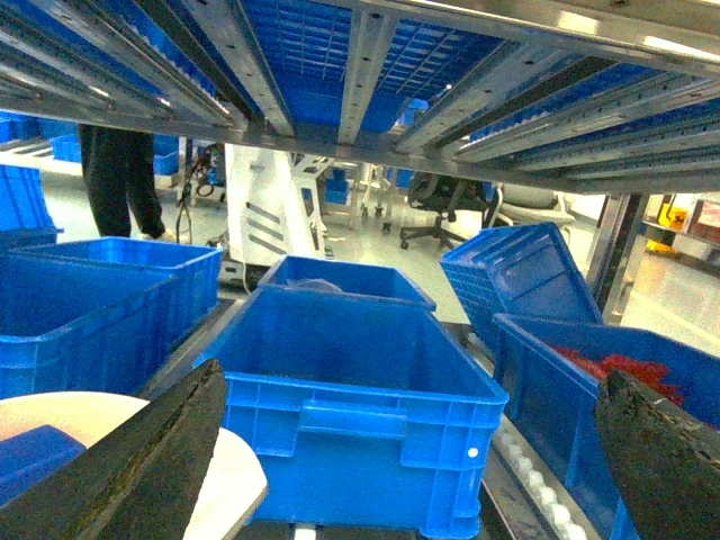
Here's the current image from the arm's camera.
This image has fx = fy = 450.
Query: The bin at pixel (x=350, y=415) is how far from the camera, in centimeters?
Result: 43 centimeters from the camera.
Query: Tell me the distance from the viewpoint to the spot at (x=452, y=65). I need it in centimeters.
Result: I'd estimate 58 centimeters.
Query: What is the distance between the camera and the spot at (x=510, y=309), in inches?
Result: 38 inches, roughly.
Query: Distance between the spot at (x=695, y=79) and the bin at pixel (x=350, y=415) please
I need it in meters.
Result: Close to 0.43 meters.
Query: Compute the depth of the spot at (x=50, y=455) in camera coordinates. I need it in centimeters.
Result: About 27 centimeters.
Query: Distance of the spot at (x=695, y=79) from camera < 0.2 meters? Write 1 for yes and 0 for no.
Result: 0
